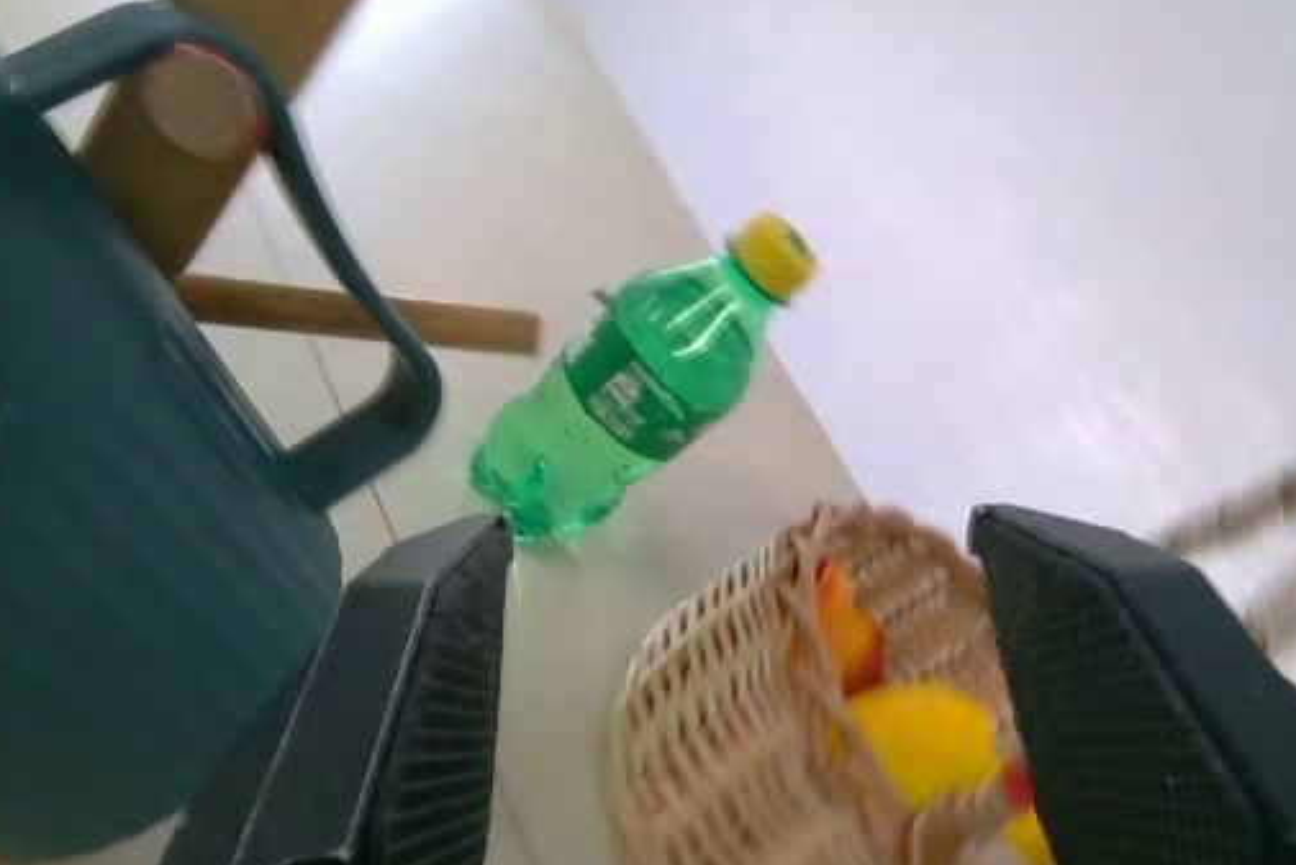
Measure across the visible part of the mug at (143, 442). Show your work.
True size ≈ 12.1 cm
Edge pixels: (143, 3), (143, 825)
Size in the image = 825 − 3 = 822 px
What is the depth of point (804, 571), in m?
0.33
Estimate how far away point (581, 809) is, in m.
0.34
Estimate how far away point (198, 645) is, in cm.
15.2
